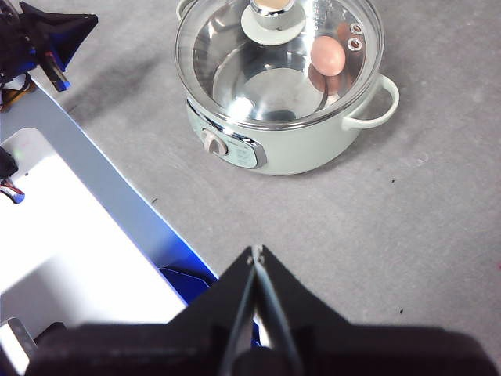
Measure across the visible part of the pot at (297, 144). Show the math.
Physical span ≈ 23.9 cm
Opposite edges: (184, 87), (398, 87)
Span in pixels = 398 − 184 = 214 px
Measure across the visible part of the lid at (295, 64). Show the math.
Physical span ≈ 23.2 cm
Opposite edges: (176, 64), (379, 64)
Span in pixels = 379 − 176 = 203 px
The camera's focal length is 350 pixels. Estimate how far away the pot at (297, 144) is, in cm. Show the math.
Depth = focal length × physical span ÷ span in pixels = 350 × 23.9 ÷ 214 = 39.1 cm
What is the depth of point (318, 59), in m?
0.47
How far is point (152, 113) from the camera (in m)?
0.55
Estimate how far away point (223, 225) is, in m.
0.47
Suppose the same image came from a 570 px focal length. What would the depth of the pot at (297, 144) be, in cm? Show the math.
Depth = focal length × physical span ÷ span in pixels = 570 × 23.9 ÷ 214 = 63.7 cm
